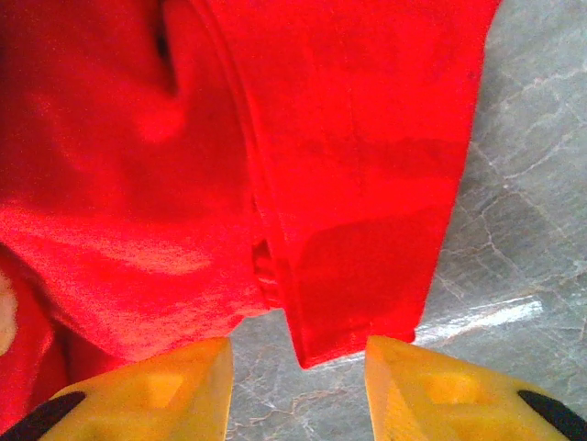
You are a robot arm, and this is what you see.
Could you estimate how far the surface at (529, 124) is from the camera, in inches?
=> 3.8
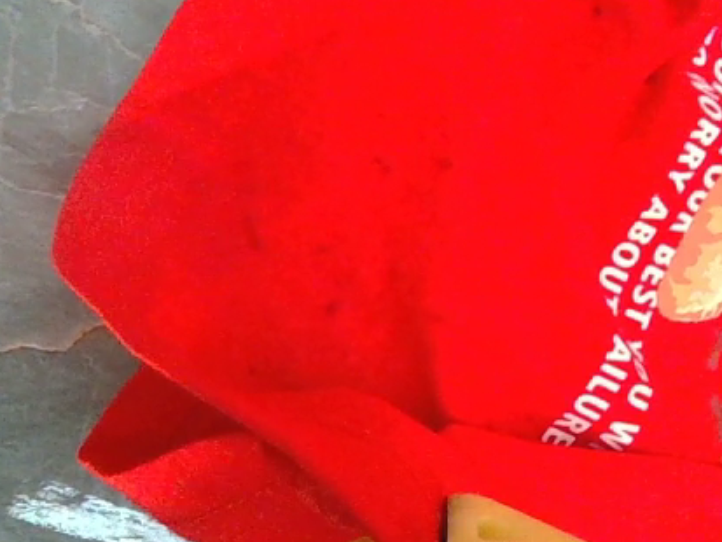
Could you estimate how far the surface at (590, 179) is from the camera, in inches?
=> 6.5
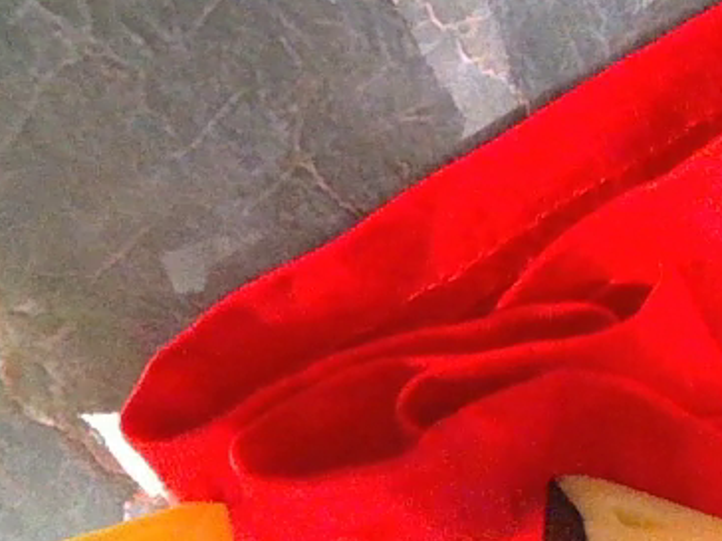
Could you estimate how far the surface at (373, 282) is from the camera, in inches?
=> 3.7
